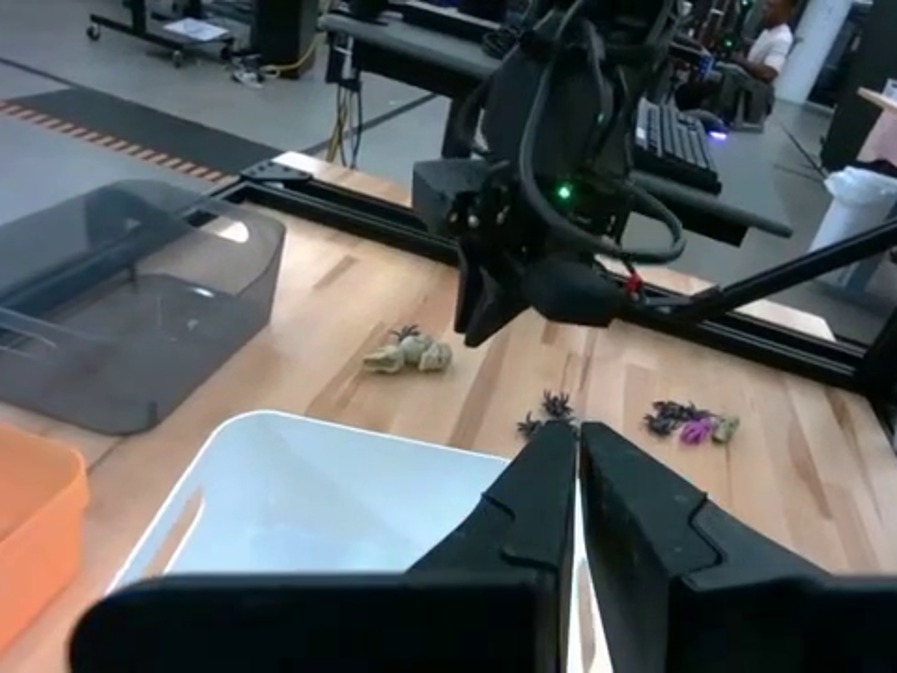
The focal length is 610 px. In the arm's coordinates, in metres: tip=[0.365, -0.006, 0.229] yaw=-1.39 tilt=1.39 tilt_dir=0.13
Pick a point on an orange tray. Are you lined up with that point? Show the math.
Orange tray: at (4, 496)
Going straight down, the gripper lands: below the image
Offset right in the image: about -0.222 m
Offset up in the image: about 0.135 m
Image right, in the arm's axes = (cos(yaw), sin(yaw)) = (cos(-1.39), sin(-1.39)) = (0.180, -0.984)
Image up, in the arm's axes = (-sin(yaw), cos(yaw)) = (0.984, 0.180)
Move = offset right * image right + offset up * image up = -0.222 * (0.180, -0.984) + 0.135 * (0.984, 0.180) = (0.093, 0.243) m
New position = tip + move = (0.365, -0.006) + (0.093, 0.243) = (0.458, 0.237) m
Length of the move = sqrt(0.093^2 + 0.243^2) = 0.260 m
Lined up (within 0.02 m)? 0.260 >= 0.02, so no
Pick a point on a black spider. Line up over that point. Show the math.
Black spider: at (552, 404)
Going straight down, the gripper lands: below the image
Offset right in the image: about 0.075 m
Offset up in the image: about 0.327 m
Image right, in the arm's axes = (cos(yaw), sin(yaw)) = (cos(-1.39), sin(-1.39)) = (0.180, -0.984)
Image up, in the arm's axes = (-sin(yaw), cos(yaw)) = (0.984, 0.180)
Move = offset right * image right + offset up * image up = 0.075 * (0.180, -0.984) + 0.327 * (0.984, 0.180) = (0.335, -0.015) m
New position = tip + move = (0.365, -0.006) + (0.335, -0.015) = (0.700, -0.021) m
Length of the move = sqrt(0.335^2 + (-0.015)^2) = 0.335 m
Lined up before the move (within 0.02 m)? 0.335 >= 0.02, so no
